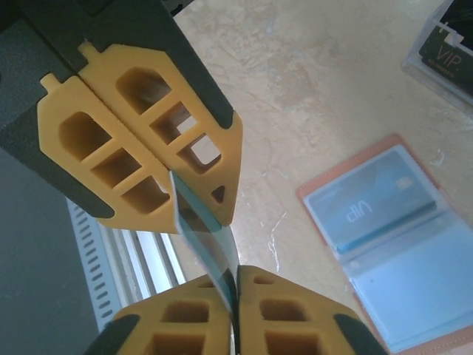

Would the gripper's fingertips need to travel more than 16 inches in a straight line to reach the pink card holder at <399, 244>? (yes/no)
No.
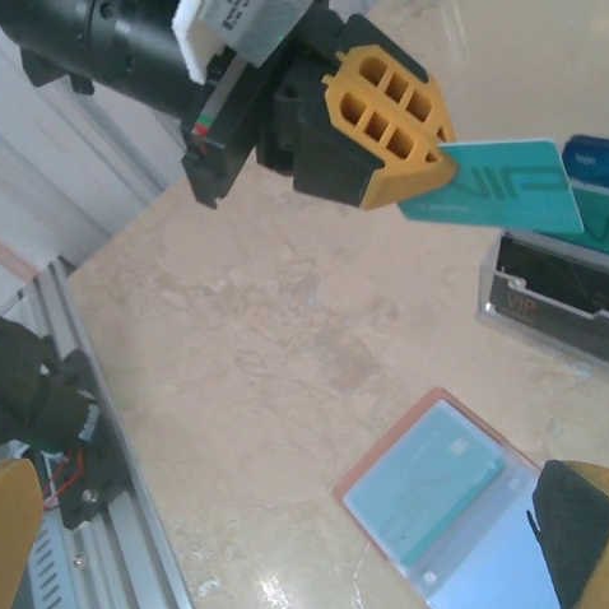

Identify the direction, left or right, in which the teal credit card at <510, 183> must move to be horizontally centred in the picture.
Left.
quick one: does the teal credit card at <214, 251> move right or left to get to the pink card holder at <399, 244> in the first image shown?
Right.
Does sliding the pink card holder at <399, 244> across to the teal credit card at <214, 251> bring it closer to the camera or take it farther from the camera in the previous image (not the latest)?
Closer.
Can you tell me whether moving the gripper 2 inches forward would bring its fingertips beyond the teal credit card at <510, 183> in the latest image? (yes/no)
No.
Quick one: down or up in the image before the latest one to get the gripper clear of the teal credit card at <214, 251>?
Down.
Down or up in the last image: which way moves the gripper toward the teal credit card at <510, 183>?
Up.
